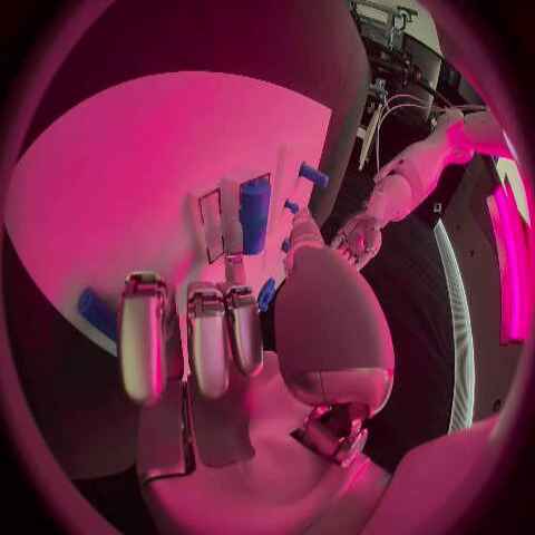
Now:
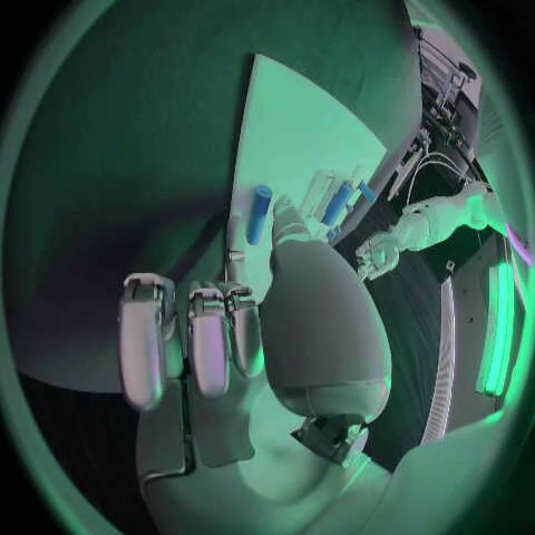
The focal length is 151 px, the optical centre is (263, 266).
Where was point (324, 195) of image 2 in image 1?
[220, 223]
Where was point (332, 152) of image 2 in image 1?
[199, 153]
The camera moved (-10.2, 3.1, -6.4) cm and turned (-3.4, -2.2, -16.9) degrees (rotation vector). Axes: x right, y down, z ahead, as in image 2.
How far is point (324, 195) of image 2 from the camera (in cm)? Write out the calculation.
In image 1: (220, 223)
Lens distortion: too large to triangulate
Depth by eye ≈ 18.4 cm
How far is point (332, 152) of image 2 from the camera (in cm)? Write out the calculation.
In image 1: (199, 153)
Lens distortion: too large to triangulate
Depth by eye ≈ 14.9 cm
